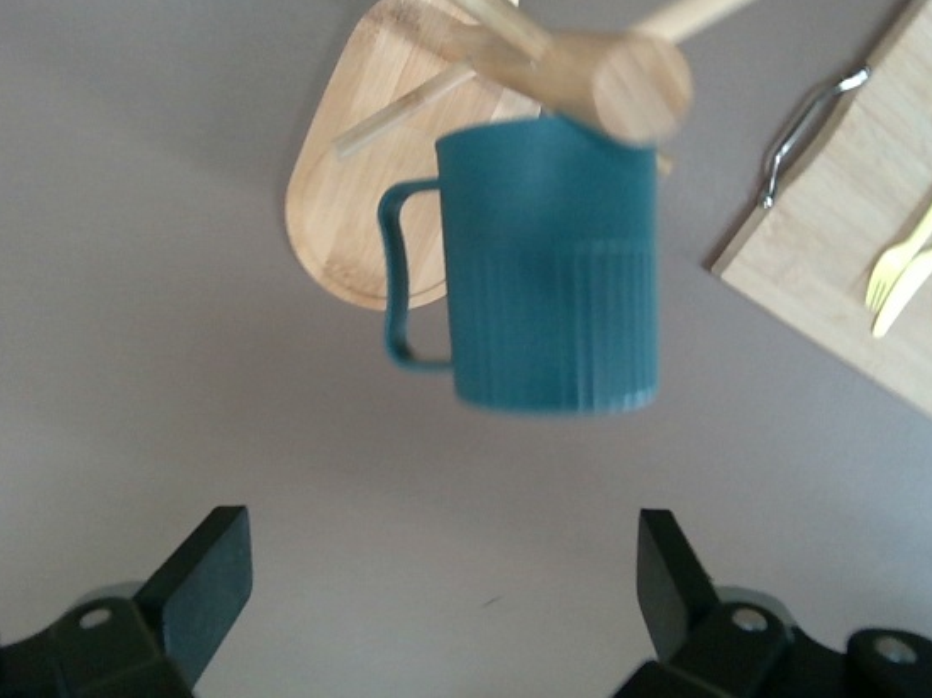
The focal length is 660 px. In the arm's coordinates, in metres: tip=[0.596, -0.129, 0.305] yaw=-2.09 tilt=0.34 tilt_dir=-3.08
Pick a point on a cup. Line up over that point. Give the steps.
Cup: at (549, 202)
Going straight down, the gripper lands at: (382, 231)
Gap right in the picture ≈ 0.038 m
Gap up in the picture ≈ 0.076 m
Picture right, in the arm's axes = (cos(yaw), sin(yaw)) = (cos(-2.09), sin(-2.09)) = (-0.496, -0.868)
Picture up, in the arm's axes = (-sin(yaw), cos(yaw)) = (0.868, -0.496)
Move = gap right · picture right + gap up · picture up = 0.038 · (-0.496, -0.868) + 0.076 · (0.868, -0.496) = (0.047, -0.071) m
New position = tip + move = (0.596, -0.129) + (0.047, -0.071) = (0.643, -0.200) m
Length of the move = √(0.047² + (-0.071)²) = 0.085 m
Lined up before moving (within 0.02 m)? 0.085 ≥ 0.02, so no
